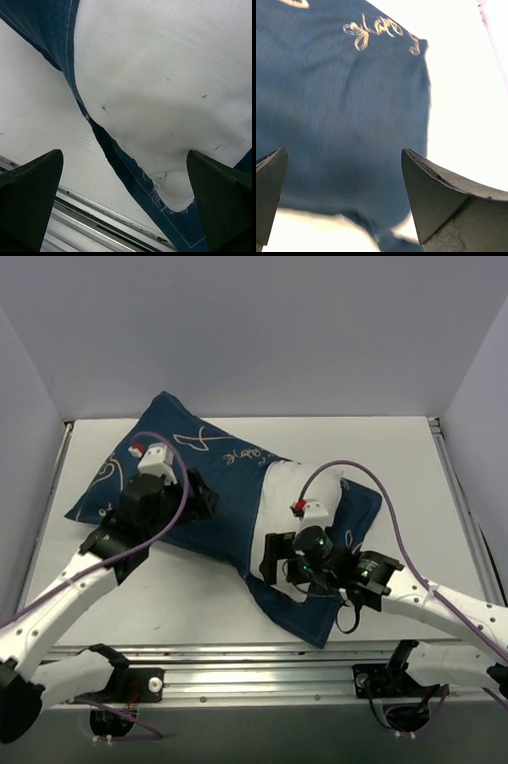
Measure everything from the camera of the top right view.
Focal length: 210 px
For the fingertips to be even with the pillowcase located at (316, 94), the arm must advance 7 centimetres.
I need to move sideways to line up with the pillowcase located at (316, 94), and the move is 3 centimetres to the left.
